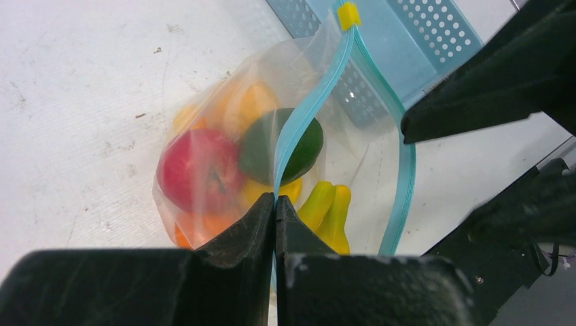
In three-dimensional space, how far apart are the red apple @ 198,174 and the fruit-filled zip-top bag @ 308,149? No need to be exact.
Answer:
About 96 millimeters
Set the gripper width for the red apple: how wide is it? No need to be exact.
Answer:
About 70 millimeters
